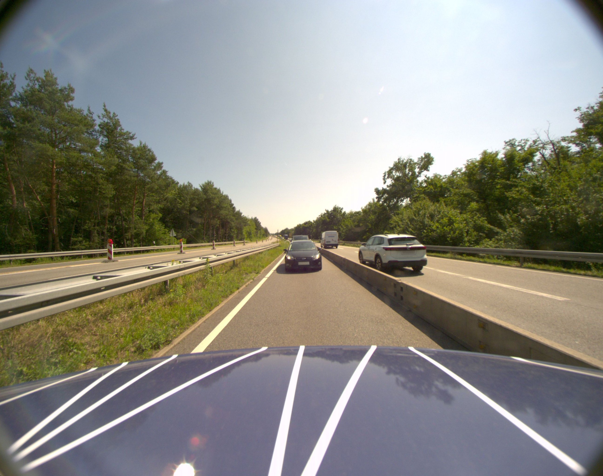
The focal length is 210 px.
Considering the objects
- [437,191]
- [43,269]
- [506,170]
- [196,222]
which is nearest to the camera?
[43,269]

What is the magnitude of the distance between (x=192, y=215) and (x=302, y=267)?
1712 inches

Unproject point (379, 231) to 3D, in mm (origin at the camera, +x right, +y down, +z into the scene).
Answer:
(20267, -2309, 55633)

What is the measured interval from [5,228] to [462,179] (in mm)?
51271

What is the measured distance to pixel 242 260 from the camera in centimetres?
1177

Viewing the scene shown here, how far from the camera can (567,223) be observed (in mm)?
10513

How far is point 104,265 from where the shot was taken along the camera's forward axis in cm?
1300

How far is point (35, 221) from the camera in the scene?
20.7m

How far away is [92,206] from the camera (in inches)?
845

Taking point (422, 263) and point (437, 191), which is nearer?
point (422, 263)

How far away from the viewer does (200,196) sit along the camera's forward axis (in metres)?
43.6

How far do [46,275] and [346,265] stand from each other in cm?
1359

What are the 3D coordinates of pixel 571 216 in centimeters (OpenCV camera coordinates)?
(1314, -114, 1034)

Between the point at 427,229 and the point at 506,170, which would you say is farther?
the point at 506,170

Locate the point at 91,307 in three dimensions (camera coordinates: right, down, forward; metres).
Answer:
(-3.02, 0.95, 3.02)

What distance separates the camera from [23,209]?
18081 mm

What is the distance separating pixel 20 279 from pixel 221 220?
5591 cm

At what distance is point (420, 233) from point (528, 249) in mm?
9243

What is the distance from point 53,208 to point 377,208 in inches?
2018

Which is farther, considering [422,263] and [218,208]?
[218,208]

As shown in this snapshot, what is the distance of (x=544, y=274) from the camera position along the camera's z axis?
27.3 feet

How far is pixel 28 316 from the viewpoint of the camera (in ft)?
7.53

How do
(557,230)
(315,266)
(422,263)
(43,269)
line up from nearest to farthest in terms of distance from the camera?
(422,263) → (315,266) → (557,230) → (43,269)
